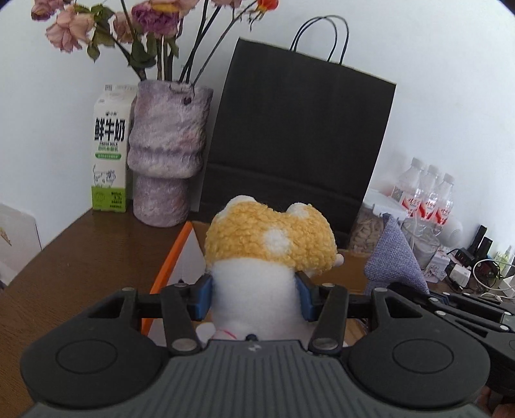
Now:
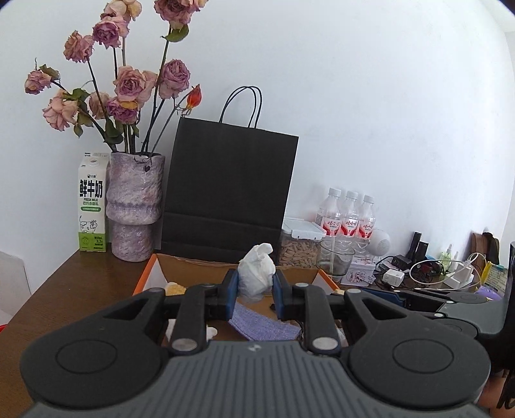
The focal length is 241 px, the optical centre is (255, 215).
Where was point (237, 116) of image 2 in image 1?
[310, 52]
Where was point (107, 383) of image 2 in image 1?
on the gripper
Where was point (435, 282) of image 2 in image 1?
[493, 287]
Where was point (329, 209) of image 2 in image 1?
[411, 183]
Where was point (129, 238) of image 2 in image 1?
[156, 196]
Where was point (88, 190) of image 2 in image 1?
[105, 131]
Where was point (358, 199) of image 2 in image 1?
[439, 177]
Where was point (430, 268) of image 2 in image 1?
[489, 269]
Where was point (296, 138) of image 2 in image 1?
[393, 86]
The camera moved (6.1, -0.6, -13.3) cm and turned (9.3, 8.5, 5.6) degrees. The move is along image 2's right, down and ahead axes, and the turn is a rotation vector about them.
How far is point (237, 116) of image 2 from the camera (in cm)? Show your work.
Same point in image 1: (310, 52)
Lens distortion: too large to triangulate
Depth by eye ~ 55.3 cm
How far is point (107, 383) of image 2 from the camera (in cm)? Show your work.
Same point in image 1: it moves with the camera, so can't triangulate
Depth by eye ~ 3.7 cm
